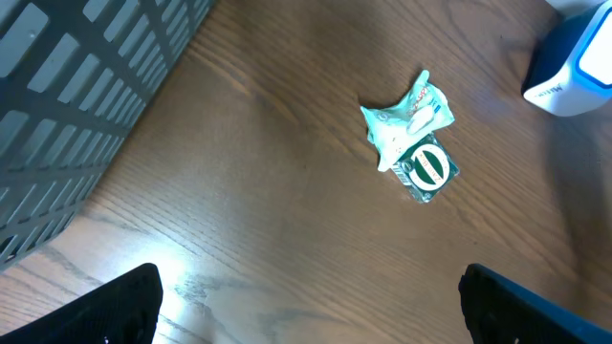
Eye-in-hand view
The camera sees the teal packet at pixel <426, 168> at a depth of 15in.
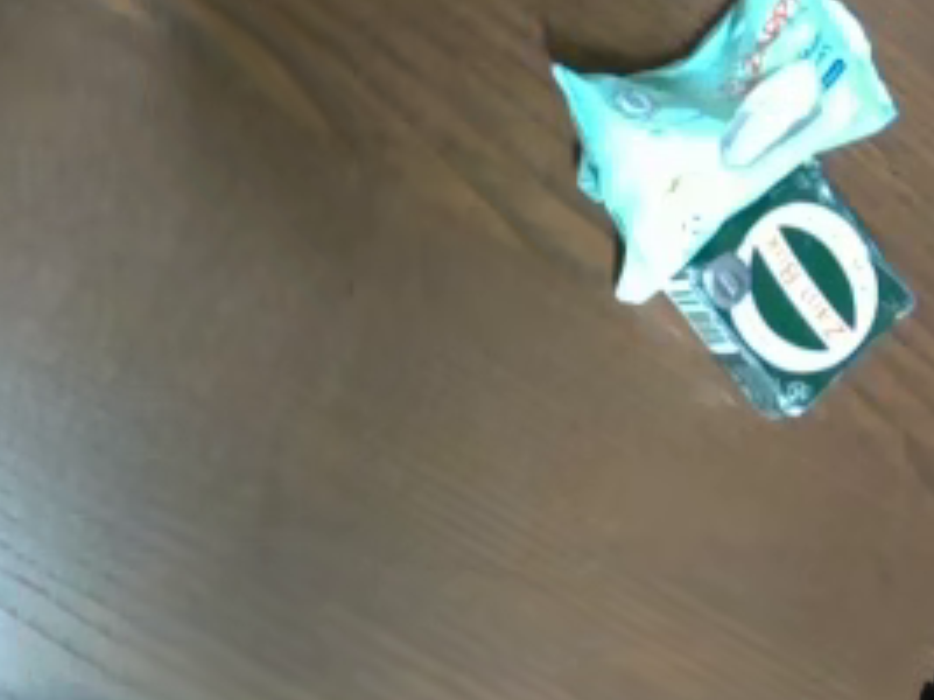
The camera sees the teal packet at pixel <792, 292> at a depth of 15in.
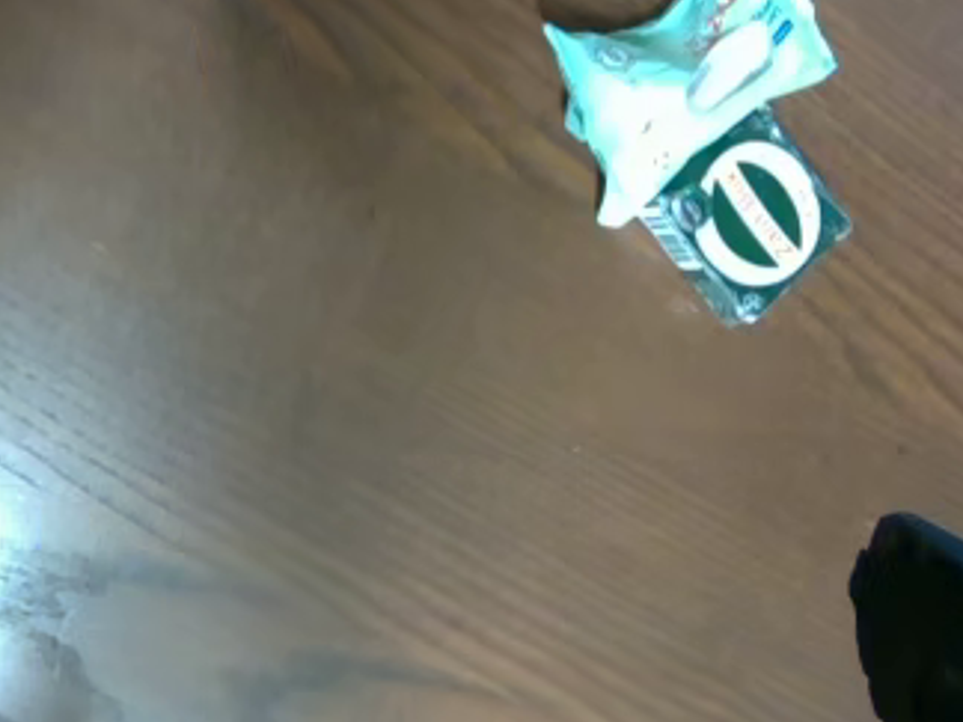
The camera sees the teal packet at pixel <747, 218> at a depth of 15in.
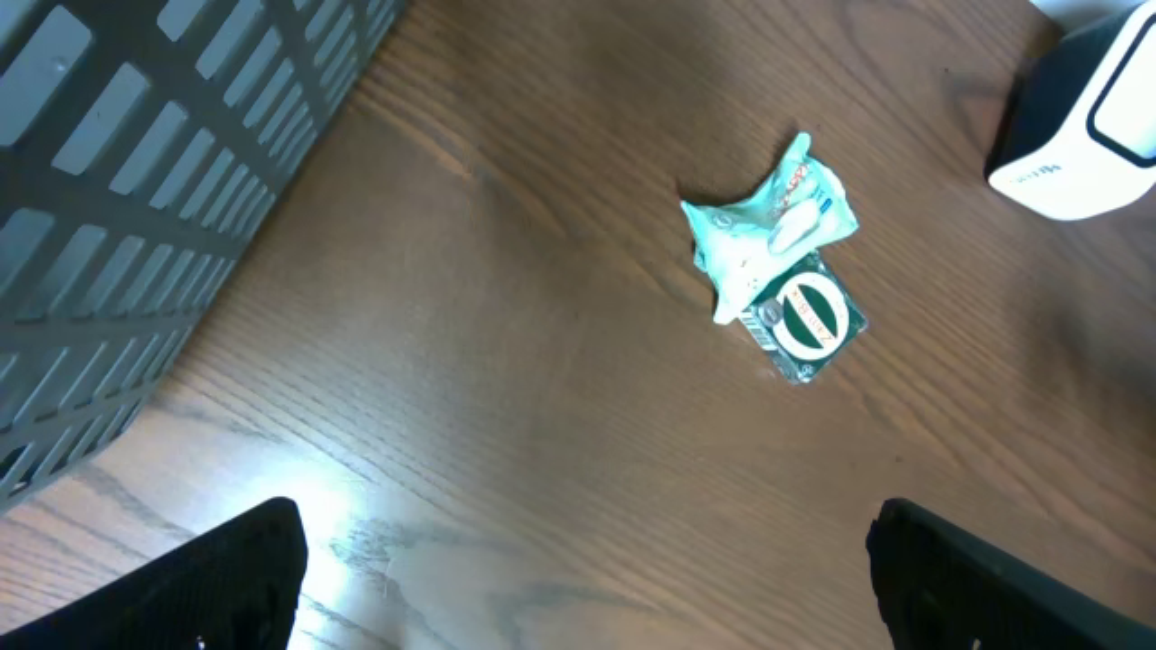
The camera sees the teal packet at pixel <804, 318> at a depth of 15in.
